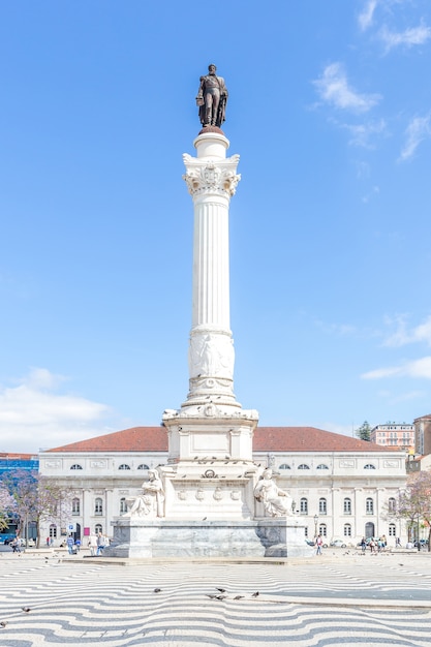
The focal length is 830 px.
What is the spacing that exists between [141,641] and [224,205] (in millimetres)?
25199

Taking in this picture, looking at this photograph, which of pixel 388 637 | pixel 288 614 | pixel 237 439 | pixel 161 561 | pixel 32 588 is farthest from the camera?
pixel 237 439

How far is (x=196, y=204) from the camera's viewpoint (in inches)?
1315

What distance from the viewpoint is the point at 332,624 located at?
36.0ft

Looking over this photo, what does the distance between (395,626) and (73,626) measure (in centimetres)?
427

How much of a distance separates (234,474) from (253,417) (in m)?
2.48

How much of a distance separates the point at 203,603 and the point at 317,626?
2.95 m

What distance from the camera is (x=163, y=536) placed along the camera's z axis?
27047 millimetres

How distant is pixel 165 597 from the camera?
1414 centimetres

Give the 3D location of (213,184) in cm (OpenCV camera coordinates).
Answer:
(-8, -555, 3319)

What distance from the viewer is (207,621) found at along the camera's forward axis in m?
11.2

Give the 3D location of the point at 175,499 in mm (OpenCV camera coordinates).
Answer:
(-1391, 6081, 28703)

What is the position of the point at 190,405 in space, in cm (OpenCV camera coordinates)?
(-92, 305, 3083)

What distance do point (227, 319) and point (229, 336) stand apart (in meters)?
0.68

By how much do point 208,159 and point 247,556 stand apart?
16.0m

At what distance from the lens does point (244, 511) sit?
28297 mm

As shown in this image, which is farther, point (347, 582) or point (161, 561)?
point (161, 561)

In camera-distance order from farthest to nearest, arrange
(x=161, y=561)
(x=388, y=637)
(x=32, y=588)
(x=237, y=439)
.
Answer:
(x=237, y=439) > (x=161, y=561) > (x=32, y=588) > (x=388, y=637)

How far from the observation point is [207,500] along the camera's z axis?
2861cm

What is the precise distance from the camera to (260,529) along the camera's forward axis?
27.2 m

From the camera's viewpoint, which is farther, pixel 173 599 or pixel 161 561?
pixel 161 561

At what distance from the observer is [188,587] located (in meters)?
16.2
